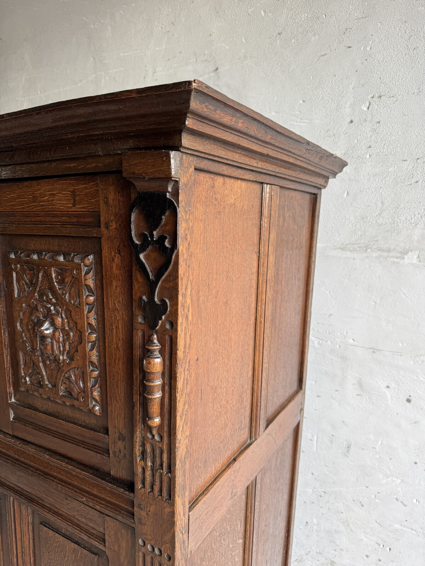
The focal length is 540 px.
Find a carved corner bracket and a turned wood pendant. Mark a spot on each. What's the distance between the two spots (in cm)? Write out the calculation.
Carved corner bracket: at (154, 215), depth ~ 72.6 cm
Turned wood pendant: at (153, 383), depth ~ 75.0 cm
Difference across the image ~ 23.0 cm
Depth difference = 75.0 - 72.6 = 2.4 cm
Total distance = sqrt(difference across the image**2 + depth difference**2) = sqrt(23.0**2 + 2.4**2) = 23.1 cm
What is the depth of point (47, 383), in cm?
91.7
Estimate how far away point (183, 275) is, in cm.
73.9
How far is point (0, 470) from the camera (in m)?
1.03
